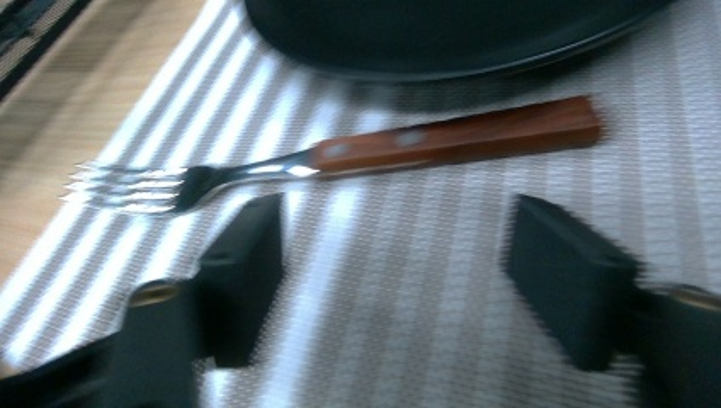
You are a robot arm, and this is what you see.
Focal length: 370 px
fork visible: Yes.
